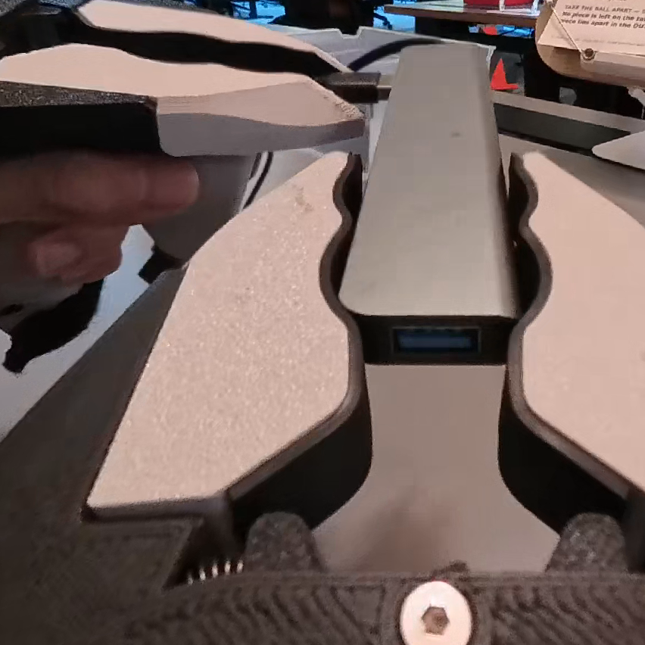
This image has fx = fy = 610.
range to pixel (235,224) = 4.2 in
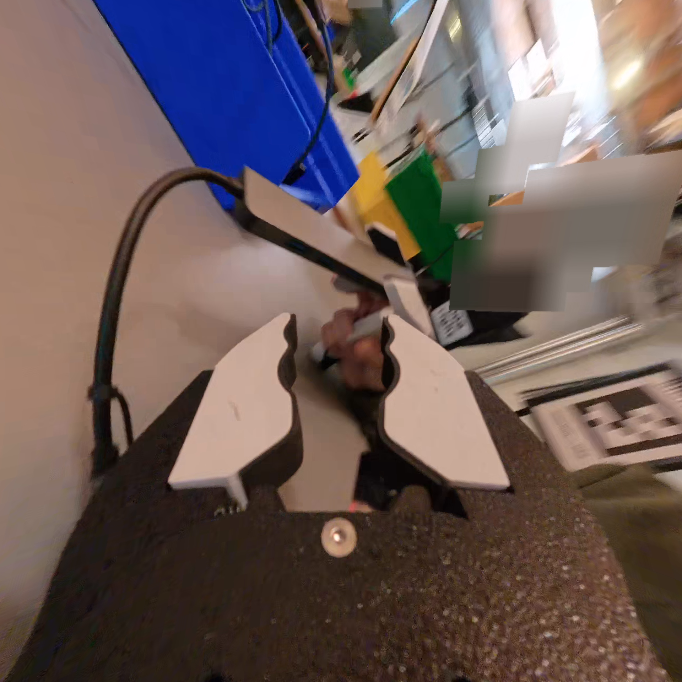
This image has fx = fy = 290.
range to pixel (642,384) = 25.4 in
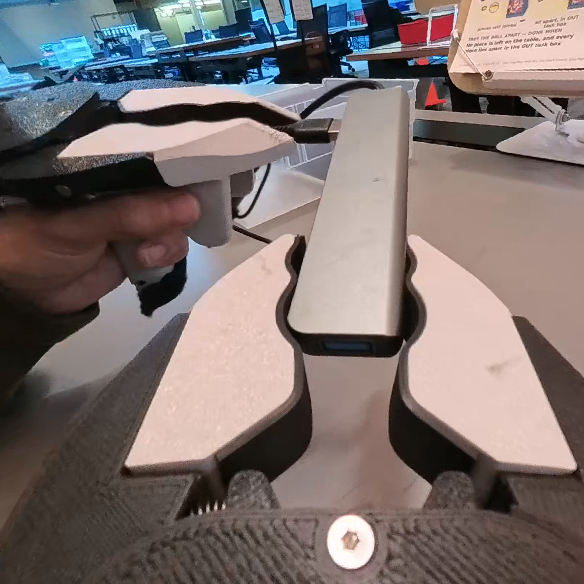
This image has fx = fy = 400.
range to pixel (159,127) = 6.9 in
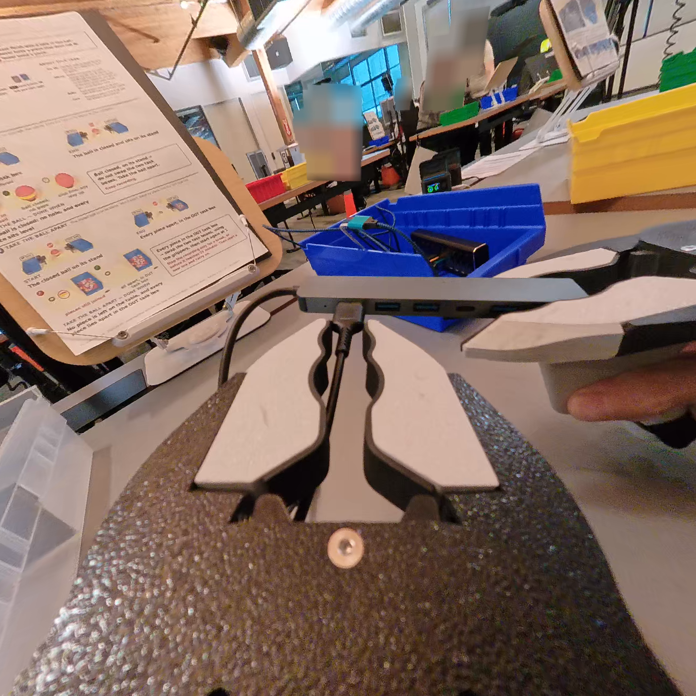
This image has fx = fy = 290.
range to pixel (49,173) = 14.5 in
